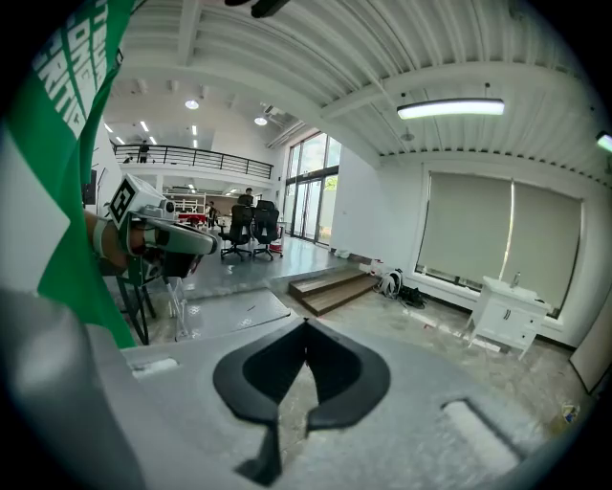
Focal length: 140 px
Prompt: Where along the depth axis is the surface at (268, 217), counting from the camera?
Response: 102.1 in

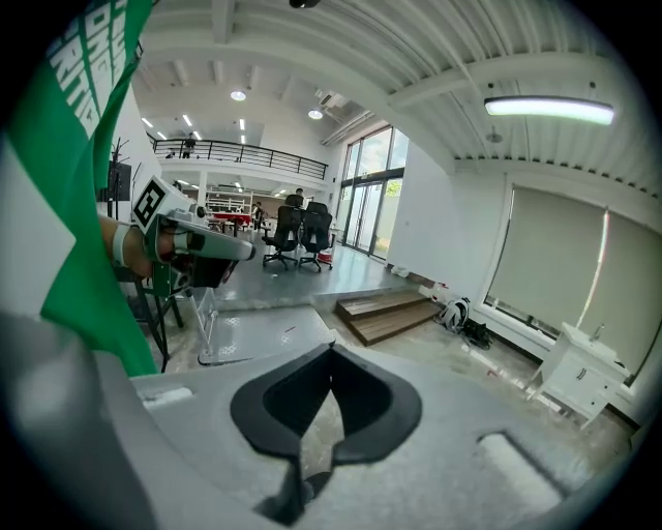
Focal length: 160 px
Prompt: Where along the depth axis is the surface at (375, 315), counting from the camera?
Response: 78.0 in

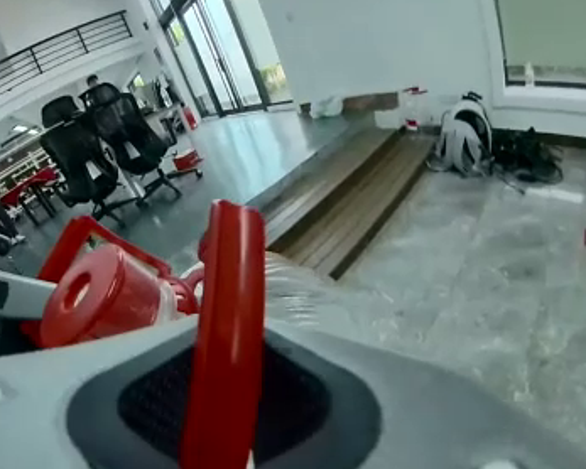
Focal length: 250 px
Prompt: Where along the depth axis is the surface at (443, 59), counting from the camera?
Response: 70.5 in

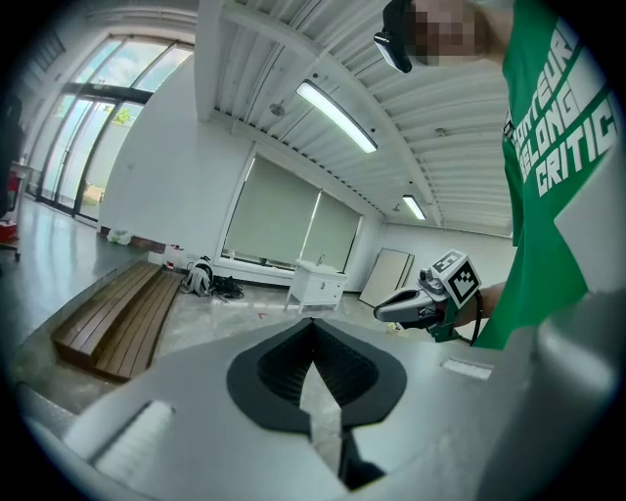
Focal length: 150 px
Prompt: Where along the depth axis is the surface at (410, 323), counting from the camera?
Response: 9.0 in

